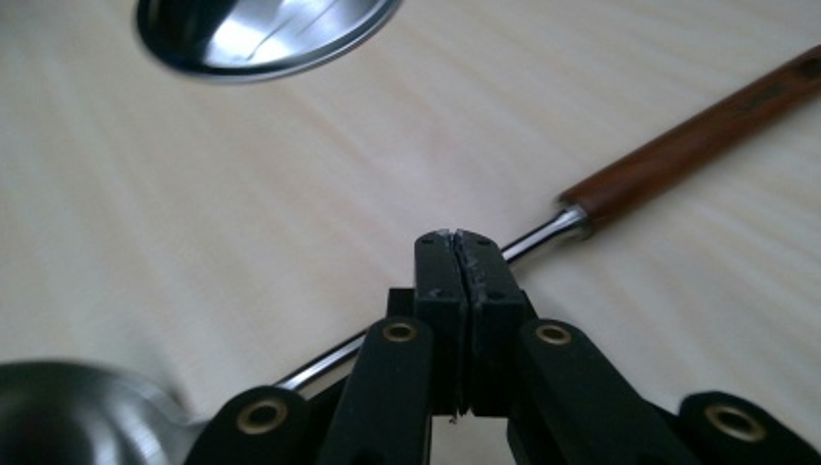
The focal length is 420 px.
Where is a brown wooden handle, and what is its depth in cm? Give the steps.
Pixel: (651, 169)
Opposite edges: (689, 121), (712, 159)
Size in the image = √((712 - 689)² + (159 - 121)²) = 44 px
Real size ≈ 1.6 cm
Distance = focal length × real size / size in the image = 420 × 1.6 / 44 = 15.3 cm
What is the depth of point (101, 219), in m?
0.17
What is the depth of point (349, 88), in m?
0.19
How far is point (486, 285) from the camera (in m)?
0.07
